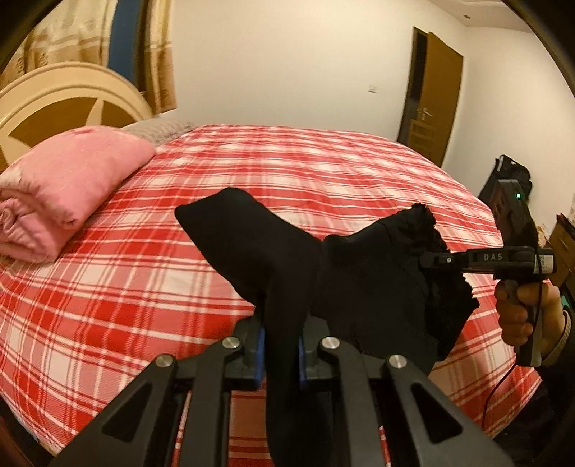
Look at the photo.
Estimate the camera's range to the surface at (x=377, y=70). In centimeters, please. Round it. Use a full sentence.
The surface at (x=377, y=70) is at a depth of 160 cm.
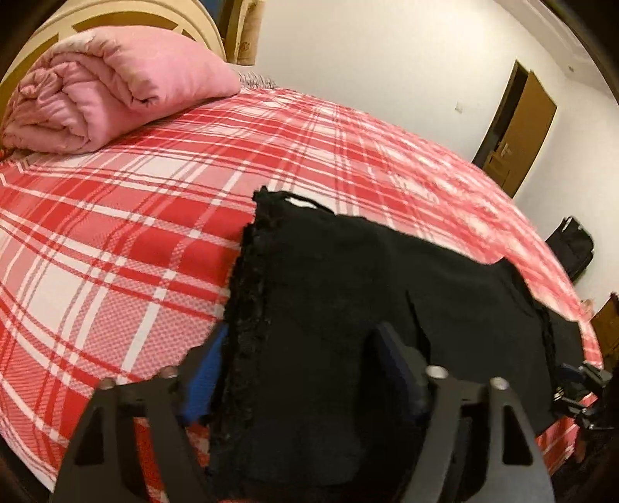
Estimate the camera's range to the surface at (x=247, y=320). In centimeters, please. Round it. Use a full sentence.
The surface at (x=247, y=320) is at a depth of 10 cm.
